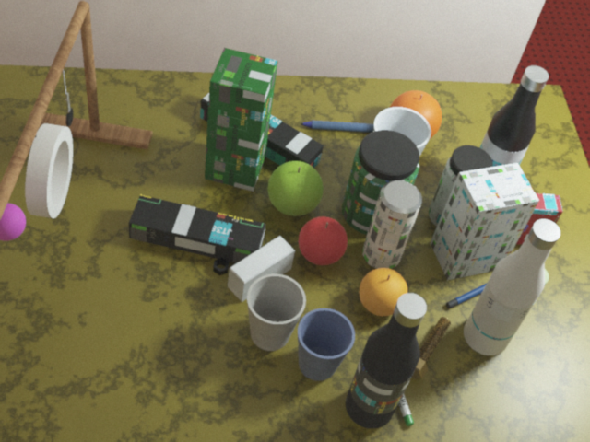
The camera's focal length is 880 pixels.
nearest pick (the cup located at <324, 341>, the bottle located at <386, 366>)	bottle
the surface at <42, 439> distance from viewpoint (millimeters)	996
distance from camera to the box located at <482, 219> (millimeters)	1091
